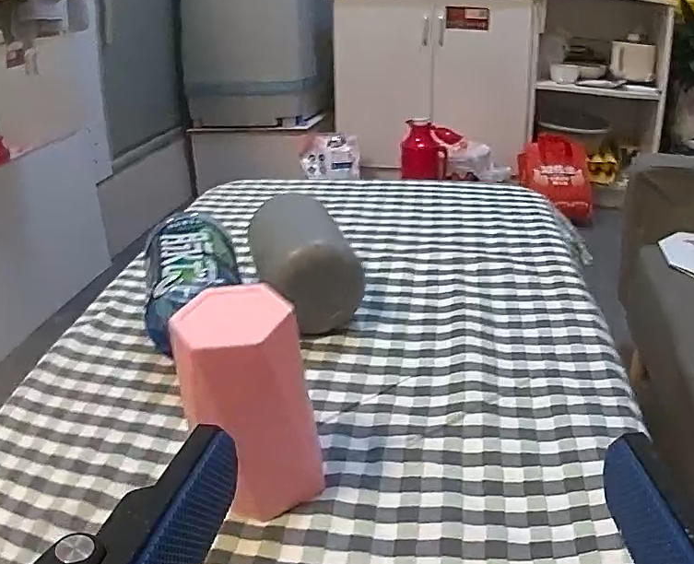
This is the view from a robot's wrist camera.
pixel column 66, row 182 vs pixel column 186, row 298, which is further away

pixel column 66, row 182

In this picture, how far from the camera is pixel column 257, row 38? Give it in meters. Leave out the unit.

1.89

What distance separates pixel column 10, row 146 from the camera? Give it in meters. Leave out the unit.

1.24

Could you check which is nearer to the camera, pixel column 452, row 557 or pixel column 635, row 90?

pixel column 452, row 557

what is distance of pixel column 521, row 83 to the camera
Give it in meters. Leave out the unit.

1.82

